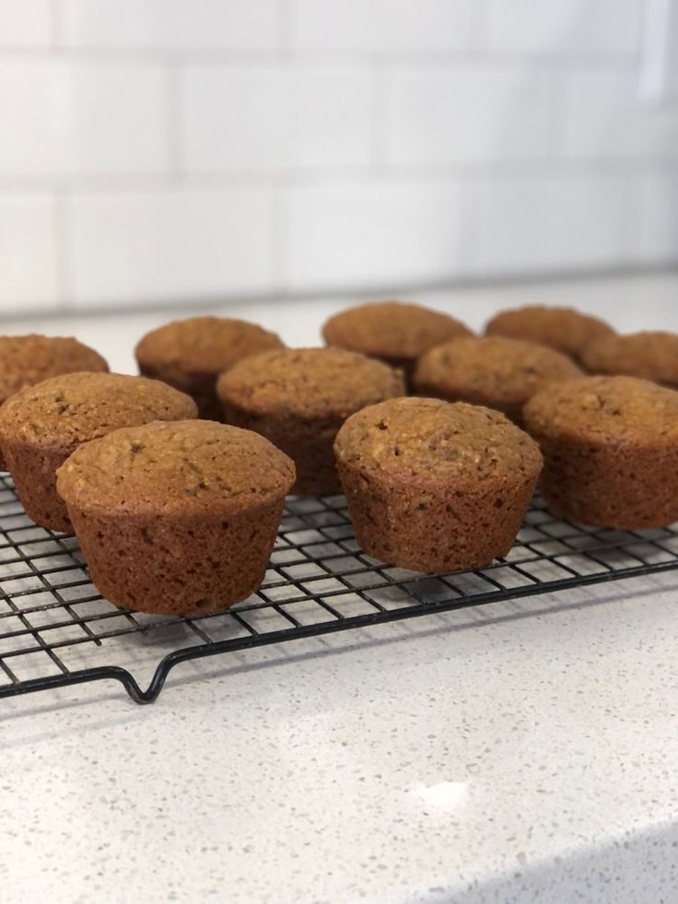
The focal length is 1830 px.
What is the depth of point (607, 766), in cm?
50.1
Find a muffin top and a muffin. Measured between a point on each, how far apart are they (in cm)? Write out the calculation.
Muffin top: at (175, 470), depth ≈ 55.4 cm
Muffin: at (177, 514), depth ≈ 54.8 cm
Difference in the image plane ≈ 1.3 cm
Depth difference = 55.4 - 54.8 = 0.6 cm
Distance = √(difference in the image plane² + depth difference²) = √(1.3² + 0.6²) = 1.4 cm
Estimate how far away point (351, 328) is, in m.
0.785
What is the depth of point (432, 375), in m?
0.712
